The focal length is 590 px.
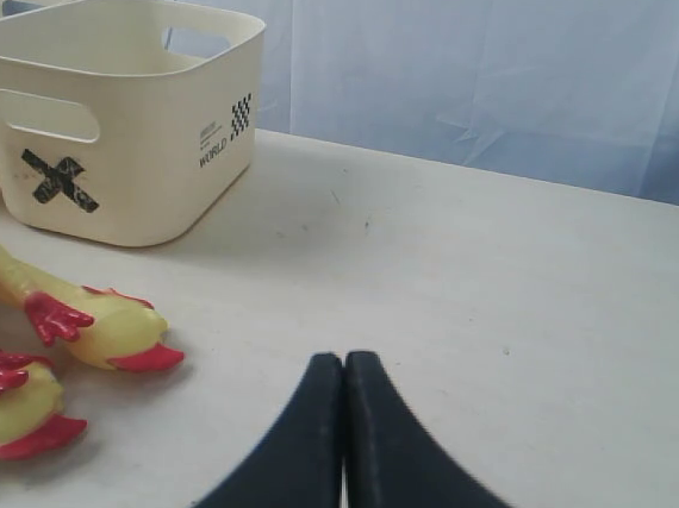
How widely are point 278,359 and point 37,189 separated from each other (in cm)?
22.8

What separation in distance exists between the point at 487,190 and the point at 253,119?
0.25 metres

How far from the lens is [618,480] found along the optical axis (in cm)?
32.0

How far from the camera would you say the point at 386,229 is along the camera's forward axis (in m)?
0.52

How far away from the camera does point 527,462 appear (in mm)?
324

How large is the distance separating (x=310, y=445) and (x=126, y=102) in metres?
0.35

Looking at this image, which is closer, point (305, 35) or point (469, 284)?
point (469, 284)

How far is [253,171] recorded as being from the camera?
1.952ft

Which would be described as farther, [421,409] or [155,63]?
[155,63]

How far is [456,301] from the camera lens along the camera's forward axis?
440mm

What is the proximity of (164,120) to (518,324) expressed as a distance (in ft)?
0.94

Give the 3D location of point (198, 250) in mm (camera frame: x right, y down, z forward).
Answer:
(-111, -3, 465)

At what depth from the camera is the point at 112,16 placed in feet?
1.90

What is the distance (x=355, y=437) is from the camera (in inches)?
3.51

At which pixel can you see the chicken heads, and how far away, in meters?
(100, 331), 0.329 meters

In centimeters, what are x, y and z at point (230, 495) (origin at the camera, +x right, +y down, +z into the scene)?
(-1.3, 2.8, 7.0)

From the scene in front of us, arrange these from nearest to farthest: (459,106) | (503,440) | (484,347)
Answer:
1. (503,440)
2. (484,347)
3. (459,106)

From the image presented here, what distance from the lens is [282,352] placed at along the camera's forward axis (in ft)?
1.24
